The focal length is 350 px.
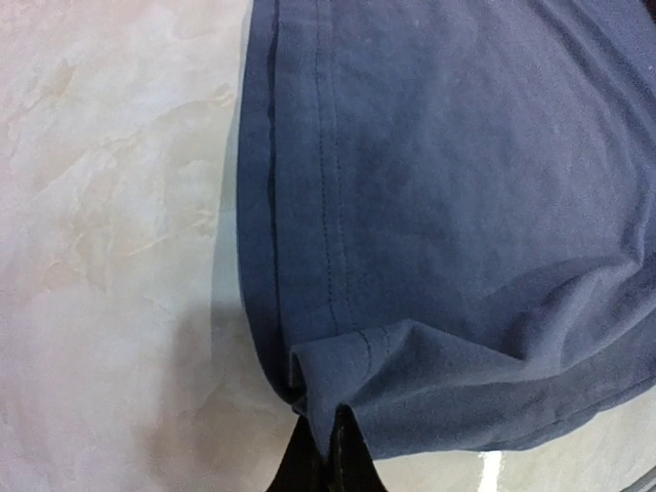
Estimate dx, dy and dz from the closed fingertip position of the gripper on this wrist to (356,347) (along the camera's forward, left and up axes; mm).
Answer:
(20, -10, 17)

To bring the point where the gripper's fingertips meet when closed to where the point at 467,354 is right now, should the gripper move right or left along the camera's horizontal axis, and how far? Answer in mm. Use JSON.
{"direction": "right", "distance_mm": 52}

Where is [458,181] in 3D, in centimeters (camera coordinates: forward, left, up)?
(13.0, -5.3, 2.3)

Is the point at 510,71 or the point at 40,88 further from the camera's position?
the point at 510,71

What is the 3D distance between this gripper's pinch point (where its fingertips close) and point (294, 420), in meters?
0.023

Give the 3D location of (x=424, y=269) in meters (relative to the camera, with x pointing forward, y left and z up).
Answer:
(0.123, -0.036, -0.010)

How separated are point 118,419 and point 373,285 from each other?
105 mm

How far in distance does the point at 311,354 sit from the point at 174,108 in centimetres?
10.1

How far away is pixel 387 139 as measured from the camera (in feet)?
0.419

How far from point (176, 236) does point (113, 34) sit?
0.099 metres

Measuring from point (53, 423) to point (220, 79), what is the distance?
15.0cm

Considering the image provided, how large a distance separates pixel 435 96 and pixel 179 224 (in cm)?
11.3

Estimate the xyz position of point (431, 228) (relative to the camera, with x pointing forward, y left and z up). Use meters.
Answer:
(0.126, -0.039, 0.005)

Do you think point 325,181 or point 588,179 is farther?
point 588,179

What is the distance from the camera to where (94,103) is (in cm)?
11.1

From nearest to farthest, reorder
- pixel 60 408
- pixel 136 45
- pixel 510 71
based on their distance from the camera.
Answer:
pixel 60 408 → pixel 136 45 → pixel 510 71

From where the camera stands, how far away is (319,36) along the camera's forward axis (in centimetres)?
12.7

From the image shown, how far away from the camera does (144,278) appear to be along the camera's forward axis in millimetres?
107

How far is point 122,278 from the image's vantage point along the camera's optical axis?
106mm

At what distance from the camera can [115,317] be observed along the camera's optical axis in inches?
4.09

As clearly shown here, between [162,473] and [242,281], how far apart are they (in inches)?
3.14

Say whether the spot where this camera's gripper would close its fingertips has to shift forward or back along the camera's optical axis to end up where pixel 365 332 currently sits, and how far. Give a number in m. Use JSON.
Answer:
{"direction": "forward", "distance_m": 0.023}

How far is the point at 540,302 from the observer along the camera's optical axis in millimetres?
127

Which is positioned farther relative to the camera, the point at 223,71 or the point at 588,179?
the point at 588,179

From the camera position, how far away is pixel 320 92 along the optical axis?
125 mm

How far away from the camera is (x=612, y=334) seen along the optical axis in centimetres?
13.1

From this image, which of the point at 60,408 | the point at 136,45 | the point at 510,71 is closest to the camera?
the point at 60,408
